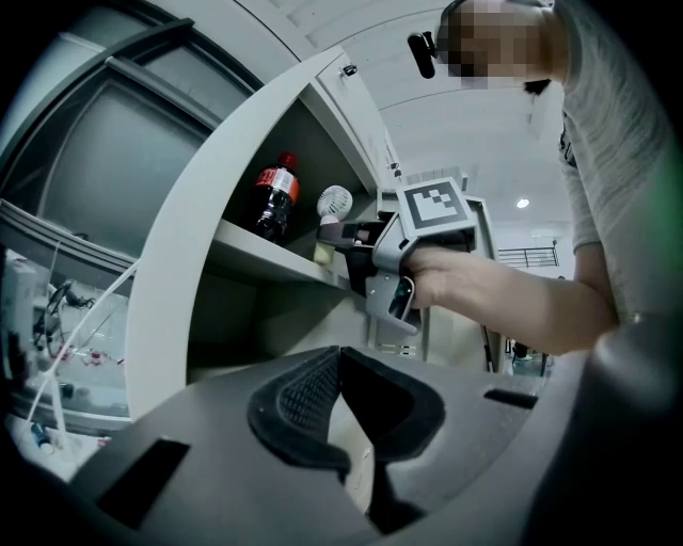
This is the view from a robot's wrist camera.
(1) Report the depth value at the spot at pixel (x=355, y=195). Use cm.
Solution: Maybe 39.4 cm.
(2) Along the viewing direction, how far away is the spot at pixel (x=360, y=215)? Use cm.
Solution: 36.6 cm.
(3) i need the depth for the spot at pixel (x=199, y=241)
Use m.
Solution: Roughly 0.067 m from the viewpoint.
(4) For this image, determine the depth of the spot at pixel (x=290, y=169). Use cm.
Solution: Somewhere near 19.7 cm.
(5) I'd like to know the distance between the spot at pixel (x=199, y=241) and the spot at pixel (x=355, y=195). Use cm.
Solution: Just about 39.0 cm.
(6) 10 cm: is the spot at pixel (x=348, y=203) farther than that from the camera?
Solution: yes
